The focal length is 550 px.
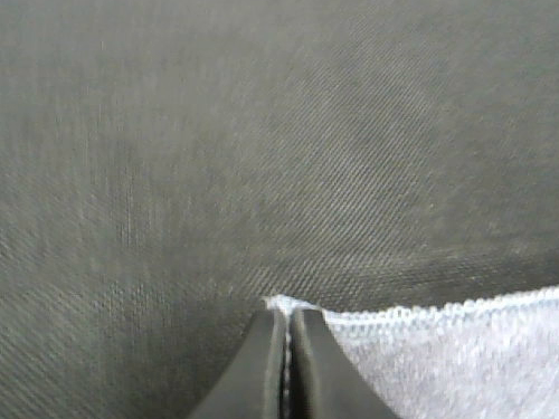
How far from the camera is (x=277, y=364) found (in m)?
0.094

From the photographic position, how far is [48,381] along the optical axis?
148 millimetres

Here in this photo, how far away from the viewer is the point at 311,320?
11.0 cm

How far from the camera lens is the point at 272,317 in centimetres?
11.0

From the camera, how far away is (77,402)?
5.74 inches

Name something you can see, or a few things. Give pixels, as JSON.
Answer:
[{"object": "towel", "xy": [488, 387]}]

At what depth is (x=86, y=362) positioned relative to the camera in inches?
5.99

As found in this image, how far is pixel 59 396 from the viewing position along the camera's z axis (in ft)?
0.480

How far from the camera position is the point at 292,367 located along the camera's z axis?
0.099 m
